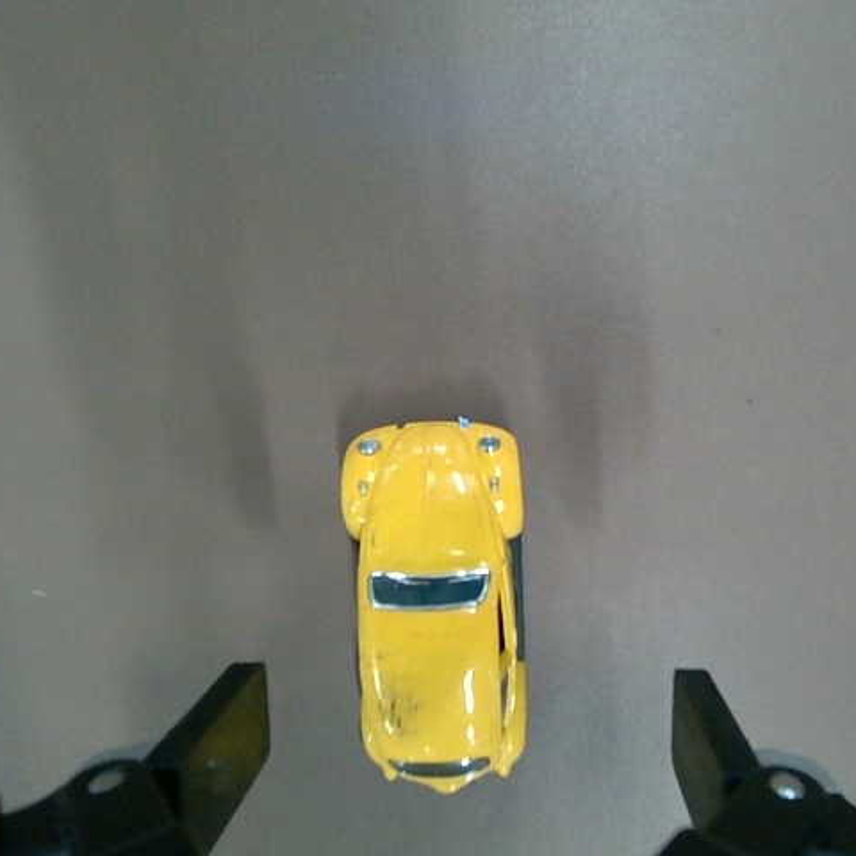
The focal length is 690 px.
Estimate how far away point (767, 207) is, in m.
0.188
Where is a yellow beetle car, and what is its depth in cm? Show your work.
Location: (432, 489)
Endpoints: (427, 423), (449, 792)
Apparent span = sqrt((449 - 427)^2 + (792 - 423)^2) = 370 px
Physical span: about 10.0 cm
Distance = focal length * physical span / apparent span = 690 * 10.0 / 370 = 18.6 cm
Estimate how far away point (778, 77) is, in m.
0.183
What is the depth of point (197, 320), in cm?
18.9
